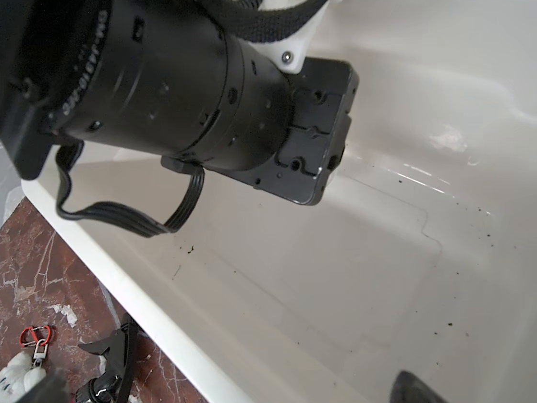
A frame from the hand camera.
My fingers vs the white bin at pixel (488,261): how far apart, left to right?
0.211 metres to the right
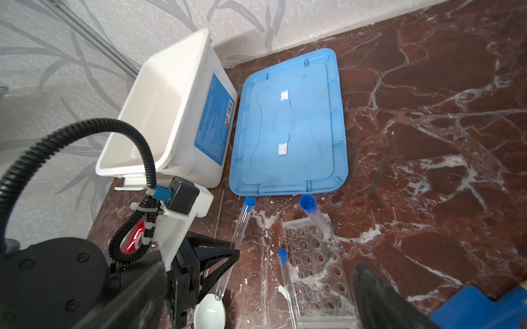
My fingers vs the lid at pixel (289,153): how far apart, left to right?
0.074 metres to the right
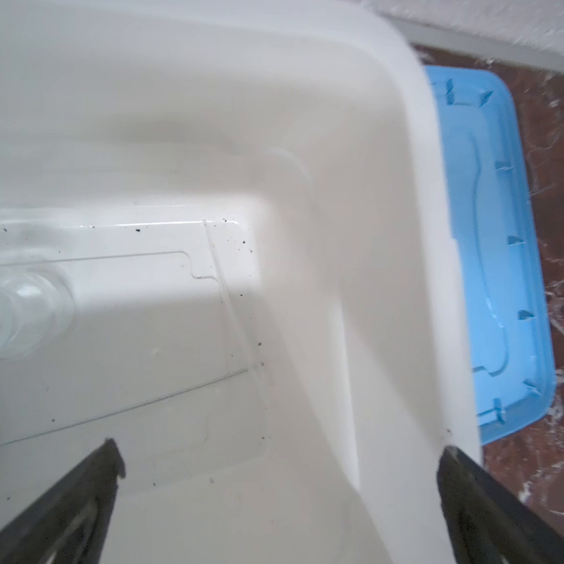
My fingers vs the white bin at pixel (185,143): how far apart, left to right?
0.040 metres to the left
